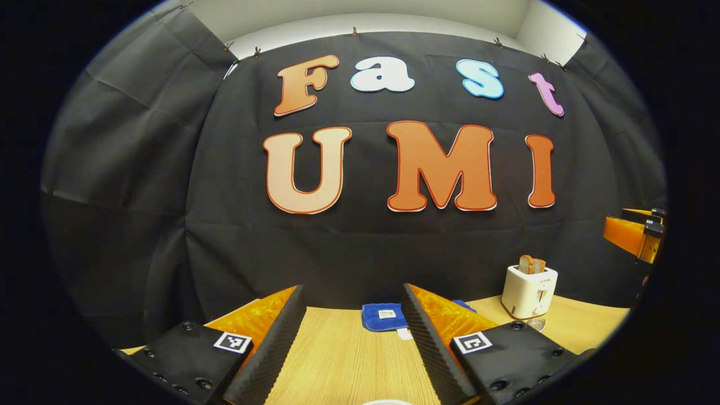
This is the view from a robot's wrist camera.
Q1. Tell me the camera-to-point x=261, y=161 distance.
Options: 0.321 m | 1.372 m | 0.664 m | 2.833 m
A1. 0.664 m

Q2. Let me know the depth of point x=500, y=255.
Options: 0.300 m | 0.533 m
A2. 0.533 m

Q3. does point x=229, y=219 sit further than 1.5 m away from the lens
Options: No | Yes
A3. No

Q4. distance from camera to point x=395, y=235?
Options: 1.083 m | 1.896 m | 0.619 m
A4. 0.619 m

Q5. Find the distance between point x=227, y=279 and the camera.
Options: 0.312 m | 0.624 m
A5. 0.624 m

